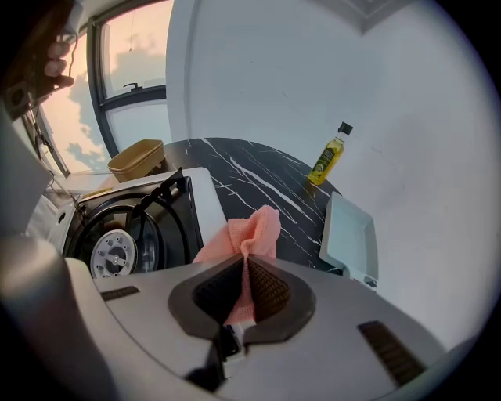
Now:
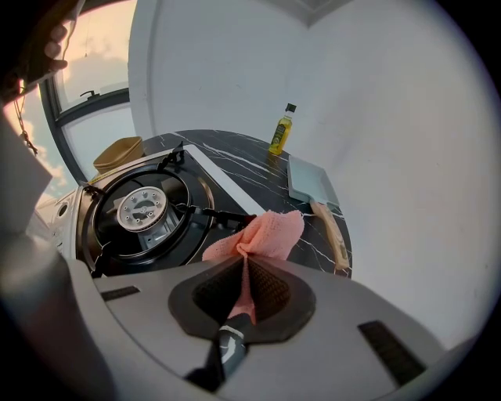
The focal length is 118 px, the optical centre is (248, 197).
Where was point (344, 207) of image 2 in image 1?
[380, 260]
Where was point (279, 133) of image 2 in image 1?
[324, 159]
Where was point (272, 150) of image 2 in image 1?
[311, 178]
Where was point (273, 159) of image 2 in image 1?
[311, 191]
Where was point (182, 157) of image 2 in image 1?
[181, 187]
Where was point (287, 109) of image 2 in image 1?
[341, 129]
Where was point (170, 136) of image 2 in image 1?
[198, 142]
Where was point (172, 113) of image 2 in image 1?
[209, 115]
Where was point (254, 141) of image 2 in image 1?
[291, 161]
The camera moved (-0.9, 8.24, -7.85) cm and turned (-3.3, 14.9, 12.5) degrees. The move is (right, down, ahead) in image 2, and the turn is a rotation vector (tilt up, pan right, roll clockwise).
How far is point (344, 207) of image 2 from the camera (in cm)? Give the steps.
Match in image 1: (380, 260)
Lens distortion: too large to triangulate
Depth ≈ 56.7 cm
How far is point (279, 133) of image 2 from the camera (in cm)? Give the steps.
Match in image 1: (324, 159)
Lens distortion: too large to triangulate
Depth ≈ 42.5 cm
